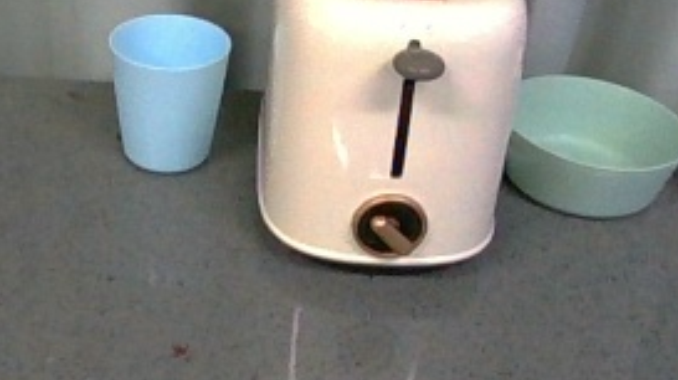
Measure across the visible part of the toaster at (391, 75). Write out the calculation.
Physical size ~ 12.6 cm
Edges: (270, 65), (518, 86)
Size in pixels = sqrt((518 - 270)**2 + (86 - 65)**2) = 249 px
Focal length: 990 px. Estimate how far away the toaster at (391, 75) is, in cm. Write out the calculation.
Depth = focal length * physical size / size in pixels = 990 * 12.6 / 249 = 50.1 cm
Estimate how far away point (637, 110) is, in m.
0.672
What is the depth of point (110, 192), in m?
0.622
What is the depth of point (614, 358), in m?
0.504
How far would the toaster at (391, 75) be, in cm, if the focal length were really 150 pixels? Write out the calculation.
Depth = focal length * physical size / size in pixels = 150 * 12.6 / 249 = 7.6 cm
